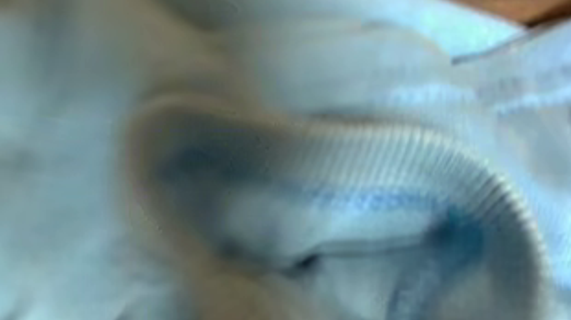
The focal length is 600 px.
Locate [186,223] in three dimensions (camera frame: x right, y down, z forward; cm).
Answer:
(-2.3, 1.5, 13.8)

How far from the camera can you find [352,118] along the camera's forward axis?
0.451 ft

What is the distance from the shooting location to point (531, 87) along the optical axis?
14.7cm

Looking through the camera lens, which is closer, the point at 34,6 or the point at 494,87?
the point at 34,6

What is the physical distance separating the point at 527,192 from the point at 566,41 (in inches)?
1.35

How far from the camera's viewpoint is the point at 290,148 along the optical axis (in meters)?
0.13

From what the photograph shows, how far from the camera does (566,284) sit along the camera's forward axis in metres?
0.15

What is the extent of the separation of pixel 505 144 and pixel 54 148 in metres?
0.10

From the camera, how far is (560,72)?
0.15 m

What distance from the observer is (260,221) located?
13.9cm

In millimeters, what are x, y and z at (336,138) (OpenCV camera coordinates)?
(10, -4, 134)

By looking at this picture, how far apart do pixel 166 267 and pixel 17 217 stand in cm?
3.9

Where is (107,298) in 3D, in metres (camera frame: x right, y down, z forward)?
(-0.044, 0.034, 0.141)

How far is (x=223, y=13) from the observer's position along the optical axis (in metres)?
0.13

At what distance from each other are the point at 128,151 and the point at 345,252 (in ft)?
0.18

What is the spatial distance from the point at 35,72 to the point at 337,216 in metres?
0.08

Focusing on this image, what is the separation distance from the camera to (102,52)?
0.425ft

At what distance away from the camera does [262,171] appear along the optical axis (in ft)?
0.45

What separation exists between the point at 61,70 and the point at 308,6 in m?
0.06
